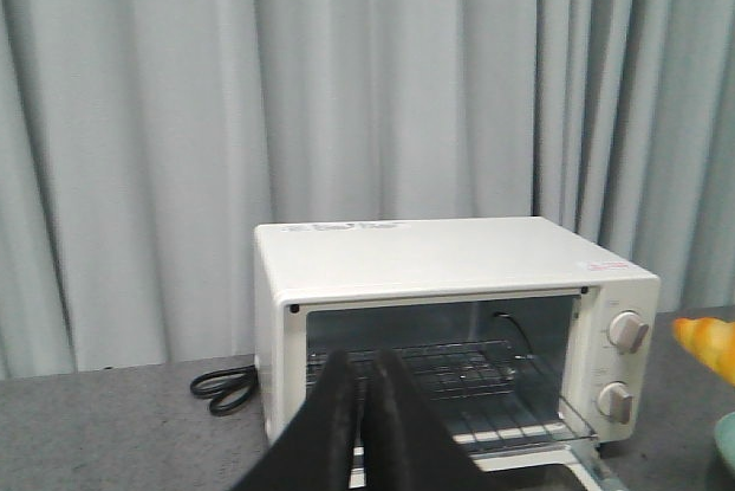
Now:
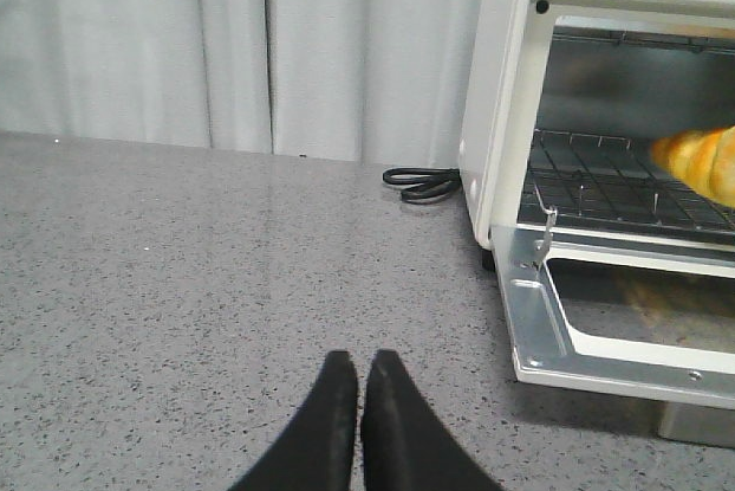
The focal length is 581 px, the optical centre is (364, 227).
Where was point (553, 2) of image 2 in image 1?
[302, 305]
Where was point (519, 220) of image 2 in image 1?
hidden
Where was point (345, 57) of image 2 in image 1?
[140, 277]
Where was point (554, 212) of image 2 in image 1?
hidden
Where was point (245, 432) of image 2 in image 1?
out of view
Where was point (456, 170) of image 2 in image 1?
[255, 371]
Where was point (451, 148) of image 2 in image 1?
[250, 336]
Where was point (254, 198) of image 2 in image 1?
[63, 447]
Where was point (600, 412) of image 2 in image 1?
out of view
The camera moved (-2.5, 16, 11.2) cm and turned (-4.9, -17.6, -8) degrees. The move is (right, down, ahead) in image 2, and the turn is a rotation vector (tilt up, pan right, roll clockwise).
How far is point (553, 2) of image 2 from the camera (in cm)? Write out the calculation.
Match in image 1: (302, 305)
Lens distortion: small
Without the rotation = (302, 305) rotated by (4.9, 17.6, 8) degrees = (475, 258)
Parallax in y = 258 - 2 = 256 px
Pixels from centre = 258 - 227 = 31 px
Depth = (focal length · move down - pixels from centre · move ahead) / parallax = (581 · 16 - 31 · 11.2) / 256 = (9296 - 347.2) / 256 = 8948.8 / 256 = 35.0 cm
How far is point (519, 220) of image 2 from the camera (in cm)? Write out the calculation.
Match in image 1: hidden, so can't triangulate
Depth by eye ≈ 42.0 cm
